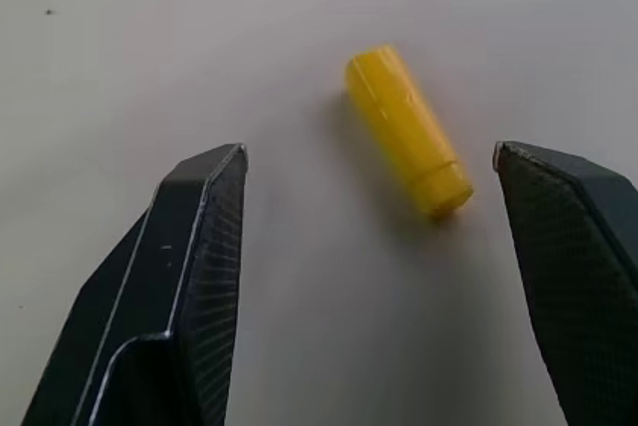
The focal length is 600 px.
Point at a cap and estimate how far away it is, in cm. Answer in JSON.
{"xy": [408, 129], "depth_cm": 11.3}
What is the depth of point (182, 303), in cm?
6.2
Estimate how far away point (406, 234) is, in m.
0.111
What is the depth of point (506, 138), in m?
0.120
